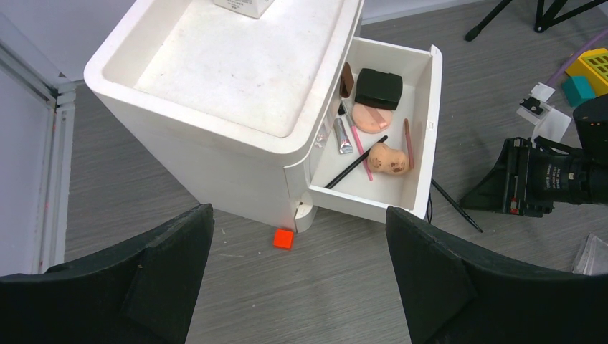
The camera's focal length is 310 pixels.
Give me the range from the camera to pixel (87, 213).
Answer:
~496 mm.
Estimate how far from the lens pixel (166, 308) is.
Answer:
~99 mm.
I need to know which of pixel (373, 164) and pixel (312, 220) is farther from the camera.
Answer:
Pixel (312, 220).
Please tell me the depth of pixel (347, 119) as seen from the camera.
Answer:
~454 mm.
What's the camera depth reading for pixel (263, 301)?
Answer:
~434 mm.
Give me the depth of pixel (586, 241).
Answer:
~454 mm.
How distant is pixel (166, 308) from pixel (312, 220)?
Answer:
~387 mm.
